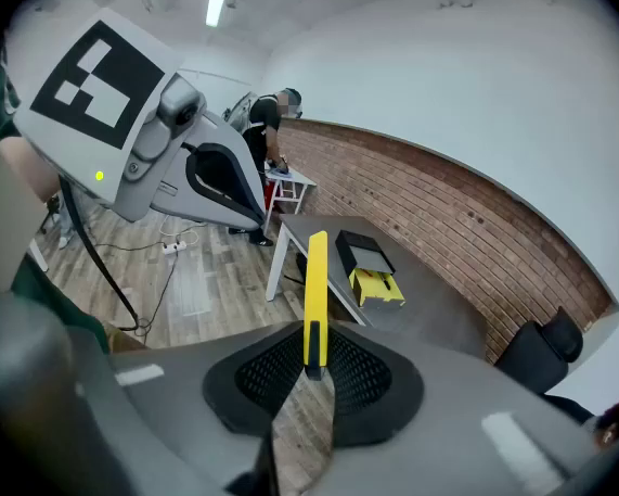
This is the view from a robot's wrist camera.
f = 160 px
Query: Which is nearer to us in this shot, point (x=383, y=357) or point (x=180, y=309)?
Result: Point (x=383, y=357) is closer to the camera.
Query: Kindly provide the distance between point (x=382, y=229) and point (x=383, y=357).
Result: approx 133 centimetres
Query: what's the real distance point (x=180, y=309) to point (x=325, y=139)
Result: Around 210 centimetres.
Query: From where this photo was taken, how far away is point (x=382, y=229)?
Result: Point (x=382, y=229) sits about 125 centimetres away.
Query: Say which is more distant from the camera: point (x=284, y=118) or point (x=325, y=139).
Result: Point (x=284, y=118), by depth.
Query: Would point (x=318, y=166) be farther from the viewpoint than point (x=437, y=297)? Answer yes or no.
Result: Yes.
